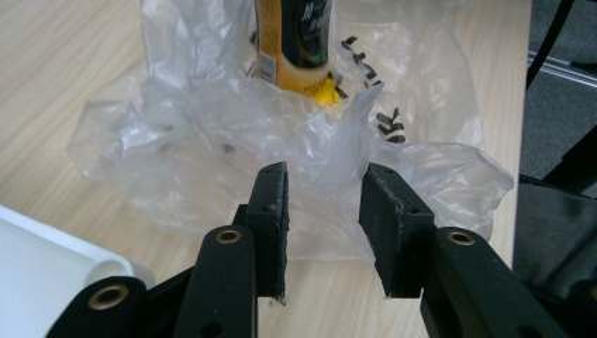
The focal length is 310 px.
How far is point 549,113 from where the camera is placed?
1039 mm

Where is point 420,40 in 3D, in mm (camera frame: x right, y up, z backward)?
(114, 121, -286)

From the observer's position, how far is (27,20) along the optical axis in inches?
11.49

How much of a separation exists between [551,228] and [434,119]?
0.560 feet

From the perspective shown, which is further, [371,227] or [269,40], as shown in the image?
[269,40]

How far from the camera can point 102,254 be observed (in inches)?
4.69

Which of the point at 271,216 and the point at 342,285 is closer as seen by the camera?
the point at 271,216

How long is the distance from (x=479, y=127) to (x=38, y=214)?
0.33m

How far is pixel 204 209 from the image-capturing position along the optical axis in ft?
0.63

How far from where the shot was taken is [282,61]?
217 mm

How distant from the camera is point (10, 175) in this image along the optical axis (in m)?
0.22

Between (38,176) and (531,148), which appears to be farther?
(531,148)

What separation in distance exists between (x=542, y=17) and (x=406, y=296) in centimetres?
162.8

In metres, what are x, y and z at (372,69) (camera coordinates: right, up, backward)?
(0.065, 0.087, -0.267)

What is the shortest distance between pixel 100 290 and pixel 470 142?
254mm

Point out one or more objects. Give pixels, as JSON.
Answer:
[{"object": "bag", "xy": [211, 133]}]

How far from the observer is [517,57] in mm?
282

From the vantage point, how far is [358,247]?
195 mm
